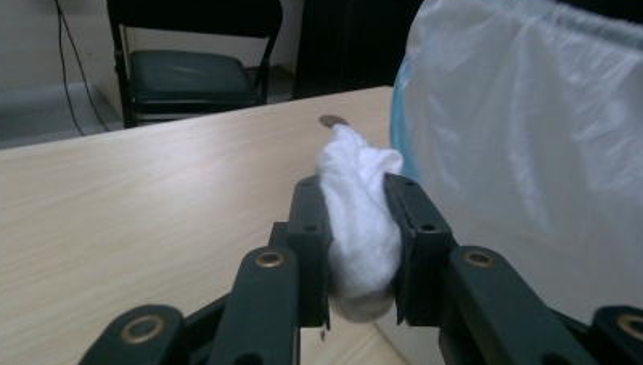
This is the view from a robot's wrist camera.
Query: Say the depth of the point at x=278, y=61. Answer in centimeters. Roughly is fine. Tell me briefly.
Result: The point at x=278, y=61 lies at roughly 206 cm from the camera.
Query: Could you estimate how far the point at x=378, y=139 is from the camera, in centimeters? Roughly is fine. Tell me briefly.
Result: The point at x=378, y=139 sits 56 cm from the camera.
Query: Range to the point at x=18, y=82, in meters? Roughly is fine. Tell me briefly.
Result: The point at x=18, y=82 lies at roughly 1.23 m from the camera.
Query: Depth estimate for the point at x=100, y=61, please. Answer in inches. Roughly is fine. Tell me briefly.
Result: From where the picture was taken, the point at x=100, y=61 is about 53 in away.
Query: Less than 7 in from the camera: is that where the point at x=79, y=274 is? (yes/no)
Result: no
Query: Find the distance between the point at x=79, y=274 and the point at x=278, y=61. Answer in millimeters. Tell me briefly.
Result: Measured point to point, the point at x=79, y=274 and the point at x=278, y=61 are 1946 mm apart.
